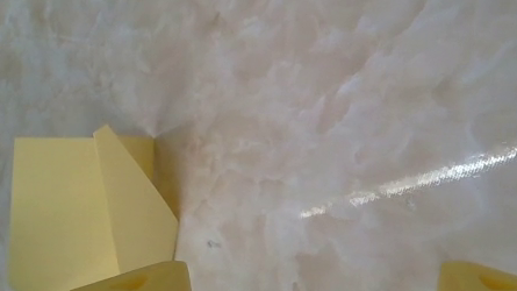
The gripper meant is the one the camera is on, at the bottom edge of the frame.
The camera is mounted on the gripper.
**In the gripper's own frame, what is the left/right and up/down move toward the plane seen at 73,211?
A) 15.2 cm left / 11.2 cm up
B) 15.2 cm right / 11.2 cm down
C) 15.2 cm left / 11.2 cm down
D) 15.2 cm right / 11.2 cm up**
C) 15.2 cm left / 11.2 cm down

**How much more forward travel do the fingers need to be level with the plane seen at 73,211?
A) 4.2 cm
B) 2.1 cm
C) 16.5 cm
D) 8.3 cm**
C) 16.5 cm

